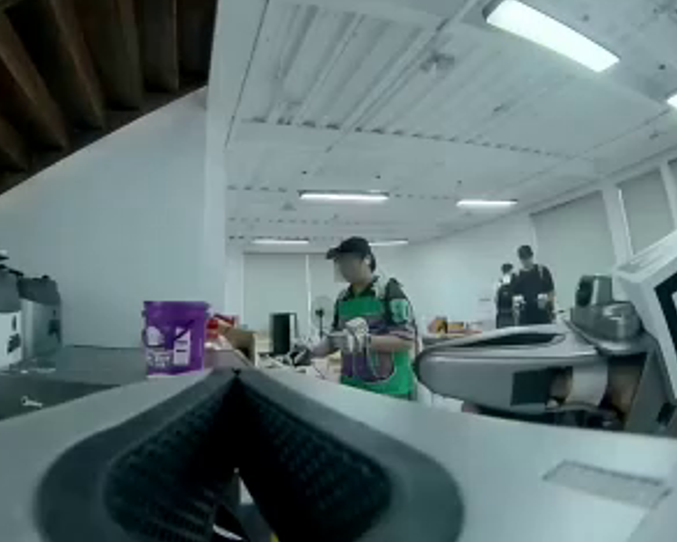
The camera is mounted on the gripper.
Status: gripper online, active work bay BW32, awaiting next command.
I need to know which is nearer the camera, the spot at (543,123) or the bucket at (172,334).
The bucket at (172,334)

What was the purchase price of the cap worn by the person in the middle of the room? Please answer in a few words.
The photo cannot show that.

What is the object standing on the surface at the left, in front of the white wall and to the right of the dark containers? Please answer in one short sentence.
It is a purple bucket.

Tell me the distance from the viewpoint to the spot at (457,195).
Approximately 5.14 m

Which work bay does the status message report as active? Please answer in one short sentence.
The active work bay is BW32.

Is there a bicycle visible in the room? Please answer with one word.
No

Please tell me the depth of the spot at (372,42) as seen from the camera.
Approximately 2.05 m

